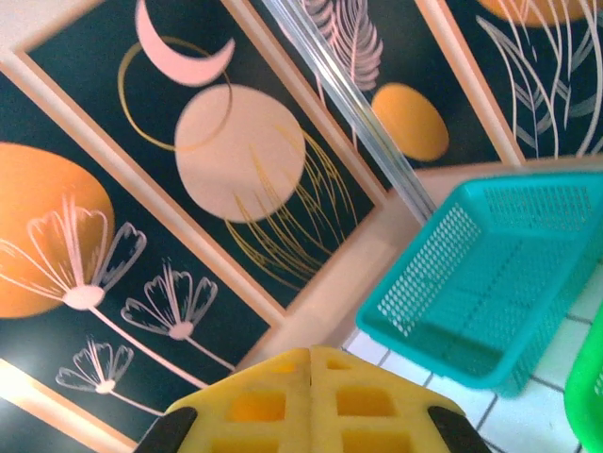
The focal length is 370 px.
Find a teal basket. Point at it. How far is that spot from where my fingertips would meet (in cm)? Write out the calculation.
Where the fingertips would meet: at (309, 368), depth ≈ 9.3 cm
Teal basket: at (476, 297), depth ≈ 61.0 cm
Forward = object depth - fingertip depth = 61.0 - 9.3 = 51.7 cm
Right of the fingertips ≈ 28.6 cm
Down from the fingertips ≈ 7.6 cm
Total distance = sqrt(forward^2 + right^2 + down^2) = sqrt(51.7^2 + 28.6^2 + 7.6^2) = 59.6 cm
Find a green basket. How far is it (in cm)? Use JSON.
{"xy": [582, 396], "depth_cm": 34.0}
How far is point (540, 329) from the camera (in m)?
0.451
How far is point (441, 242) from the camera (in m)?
0.673
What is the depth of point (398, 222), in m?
0.876
